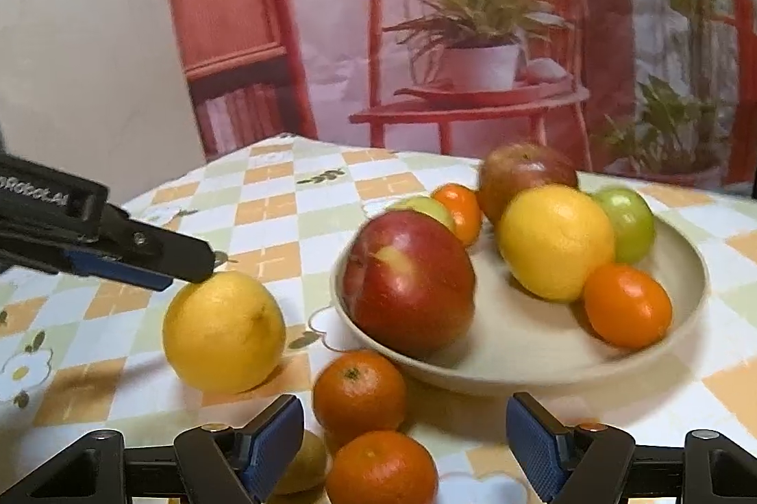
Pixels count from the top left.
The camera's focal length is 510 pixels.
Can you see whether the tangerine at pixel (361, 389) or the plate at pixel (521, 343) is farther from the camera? The plate, it's more distant.
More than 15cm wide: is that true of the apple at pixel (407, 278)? No.
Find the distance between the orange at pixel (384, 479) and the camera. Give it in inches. Close to 6.0in.
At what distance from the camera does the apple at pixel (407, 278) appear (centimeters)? It's roughly 21.3cm from the lens.
